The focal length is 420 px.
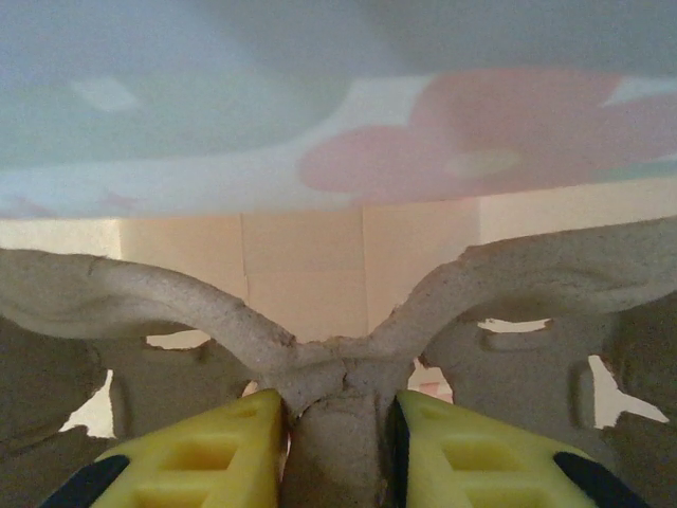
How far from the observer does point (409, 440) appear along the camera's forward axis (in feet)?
0.230

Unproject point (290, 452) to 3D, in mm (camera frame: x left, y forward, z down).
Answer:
(8, 81, 38)

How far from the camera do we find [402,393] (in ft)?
0.280

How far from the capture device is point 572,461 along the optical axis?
0.199ft

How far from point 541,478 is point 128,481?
2.26 inches

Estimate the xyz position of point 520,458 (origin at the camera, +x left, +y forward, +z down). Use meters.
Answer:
(-0.029, 0.063, 0.031)

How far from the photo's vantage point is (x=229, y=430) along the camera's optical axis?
72mm

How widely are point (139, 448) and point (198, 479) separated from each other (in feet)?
0.047

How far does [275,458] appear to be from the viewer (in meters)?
0.075

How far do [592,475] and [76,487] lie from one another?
0.234 feet

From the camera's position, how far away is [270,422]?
0.244 ft

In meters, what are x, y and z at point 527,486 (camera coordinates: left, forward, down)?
(-0.027, 0.057, 0.032)

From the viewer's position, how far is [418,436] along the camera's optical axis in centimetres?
6.9

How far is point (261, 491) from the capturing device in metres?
0.064

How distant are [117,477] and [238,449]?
0.017 meters

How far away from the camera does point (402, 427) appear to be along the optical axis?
0.077 meters
